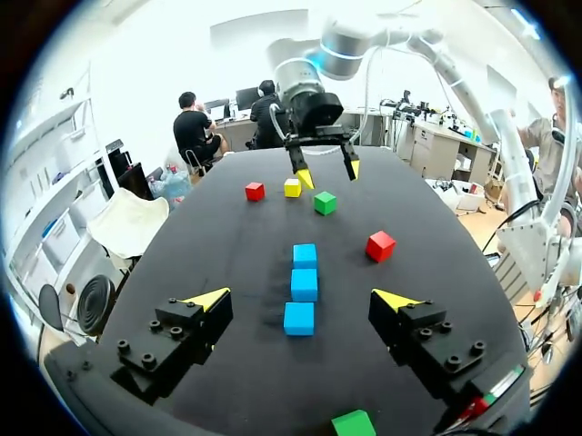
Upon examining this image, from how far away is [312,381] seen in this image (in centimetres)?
14.5

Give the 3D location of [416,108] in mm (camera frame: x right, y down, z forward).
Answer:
(1249, -1225, 1512)

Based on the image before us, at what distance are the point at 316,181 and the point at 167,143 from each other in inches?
102.05

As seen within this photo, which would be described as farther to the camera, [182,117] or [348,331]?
[182,117]

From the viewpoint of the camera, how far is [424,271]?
241 millimetres

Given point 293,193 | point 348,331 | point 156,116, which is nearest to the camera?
point 348,331

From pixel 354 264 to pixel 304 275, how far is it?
0.086 m

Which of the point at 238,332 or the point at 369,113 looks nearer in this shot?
the point at 238,332

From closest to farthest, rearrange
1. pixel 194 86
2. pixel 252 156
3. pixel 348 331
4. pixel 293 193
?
pixel 348 331, pixel 293 193, pixel 252 156, pixel 194 86

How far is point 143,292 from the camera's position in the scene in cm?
22.4

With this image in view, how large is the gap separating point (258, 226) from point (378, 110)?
2653 millimetres

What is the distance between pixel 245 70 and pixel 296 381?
3.268m

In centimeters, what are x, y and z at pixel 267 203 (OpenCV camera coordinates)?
(-6.9, -3.9, 40.5)

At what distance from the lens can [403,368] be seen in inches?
5.50

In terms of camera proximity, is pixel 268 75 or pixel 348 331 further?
pixel 268 75

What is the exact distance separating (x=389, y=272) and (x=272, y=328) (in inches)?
6.95

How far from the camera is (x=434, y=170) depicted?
5.167 feet

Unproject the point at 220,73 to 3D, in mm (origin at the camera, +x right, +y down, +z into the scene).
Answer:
(-1231, -2314, 2105)

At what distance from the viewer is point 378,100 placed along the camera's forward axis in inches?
87.34

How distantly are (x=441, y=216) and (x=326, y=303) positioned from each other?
0.323 metres

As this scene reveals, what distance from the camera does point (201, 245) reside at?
1.022ft

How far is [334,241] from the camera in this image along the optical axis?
0.308 metres

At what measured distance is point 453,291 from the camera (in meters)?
0.203
